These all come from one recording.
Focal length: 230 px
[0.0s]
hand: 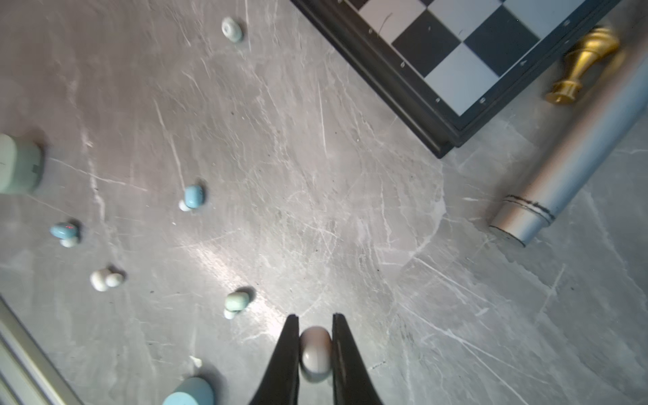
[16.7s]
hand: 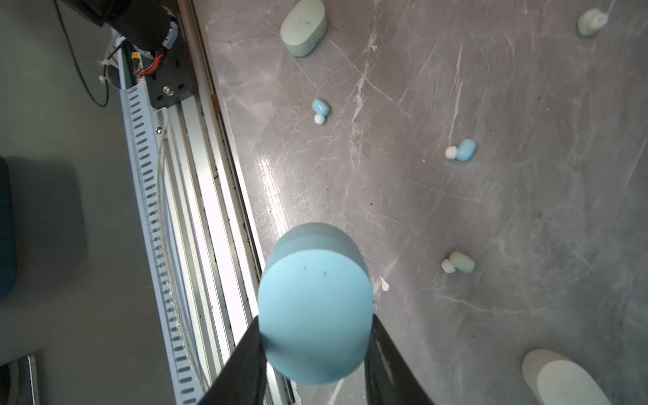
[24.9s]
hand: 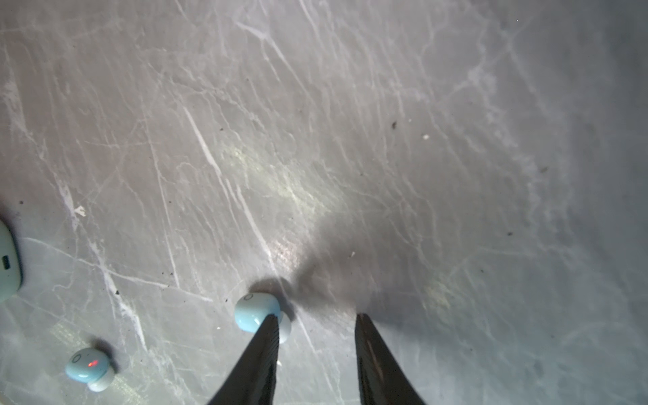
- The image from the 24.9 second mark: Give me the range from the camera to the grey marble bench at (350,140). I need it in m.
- 0.090 m
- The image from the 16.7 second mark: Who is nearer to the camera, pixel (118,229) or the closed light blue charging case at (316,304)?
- The closed light blue charging case at (316,304)
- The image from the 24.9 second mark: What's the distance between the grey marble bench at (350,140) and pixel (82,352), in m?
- 0.200 m
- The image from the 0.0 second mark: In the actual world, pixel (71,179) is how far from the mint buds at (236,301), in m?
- 0.237 m
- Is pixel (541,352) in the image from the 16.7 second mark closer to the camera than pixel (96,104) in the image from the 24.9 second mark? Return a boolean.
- False
